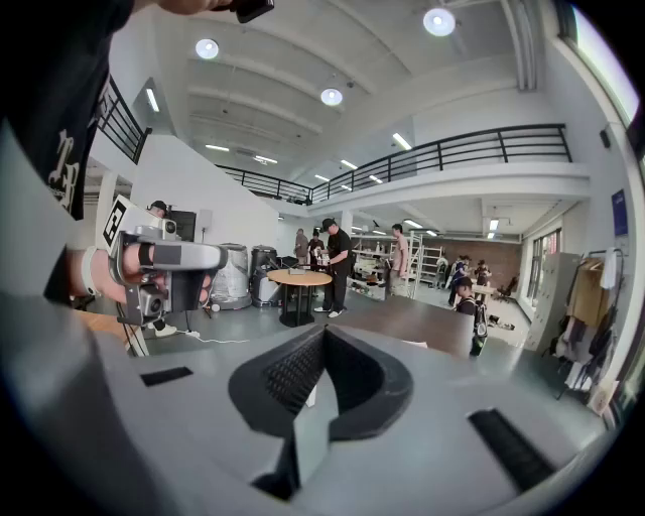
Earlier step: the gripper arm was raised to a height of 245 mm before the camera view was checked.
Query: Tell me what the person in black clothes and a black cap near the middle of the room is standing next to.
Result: The person is standing next to a round wooden table.
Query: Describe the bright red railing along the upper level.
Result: The railing along the upper level is black, not red.
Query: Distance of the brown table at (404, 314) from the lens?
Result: approx. 1.1 m
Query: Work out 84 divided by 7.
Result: 12
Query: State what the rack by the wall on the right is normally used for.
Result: Hanging clothes
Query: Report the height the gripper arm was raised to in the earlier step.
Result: 245 mm
